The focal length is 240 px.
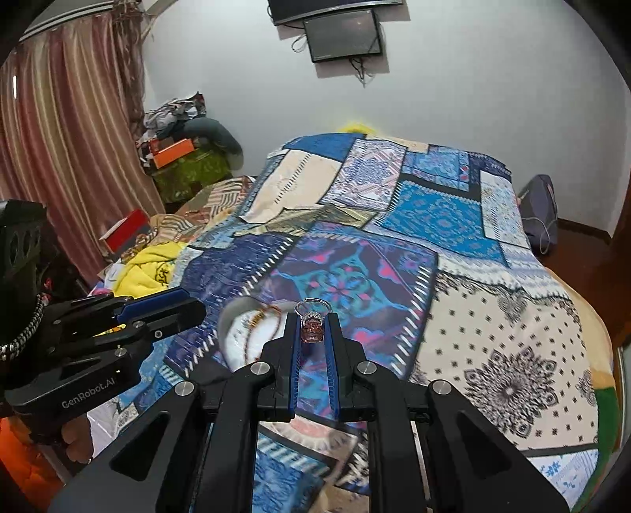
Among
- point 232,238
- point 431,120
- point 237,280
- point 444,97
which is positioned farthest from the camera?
point 431,120

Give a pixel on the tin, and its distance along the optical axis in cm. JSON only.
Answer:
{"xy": [237, 339], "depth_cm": 23.6}

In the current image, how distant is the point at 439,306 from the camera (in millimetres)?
236

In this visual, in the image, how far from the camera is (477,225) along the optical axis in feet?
1.448

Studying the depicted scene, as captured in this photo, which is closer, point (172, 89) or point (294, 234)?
point (294, 234)

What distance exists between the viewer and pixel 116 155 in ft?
4.231

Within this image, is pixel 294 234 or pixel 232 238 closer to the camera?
pixel 294 234

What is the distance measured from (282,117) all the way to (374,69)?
67.1 centimetres

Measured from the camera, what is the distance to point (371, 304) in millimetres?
257

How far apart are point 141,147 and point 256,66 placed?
1.047 metres

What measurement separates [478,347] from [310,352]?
0.181m

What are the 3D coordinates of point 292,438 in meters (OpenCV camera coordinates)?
(-0.013, 0.155, 0.172)

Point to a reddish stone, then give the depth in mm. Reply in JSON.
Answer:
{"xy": [312, 331], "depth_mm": 124}

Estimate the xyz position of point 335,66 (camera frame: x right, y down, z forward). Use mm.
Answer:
(160, -1105, 1050)

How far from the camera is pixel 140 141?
1455 mm

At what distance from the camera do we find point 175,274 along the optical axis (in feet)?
1.499

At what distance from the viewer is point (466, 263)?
31.1 cm

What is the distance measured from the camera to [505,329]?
0.197 metres

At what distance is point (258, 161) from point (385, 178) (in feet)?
4.428
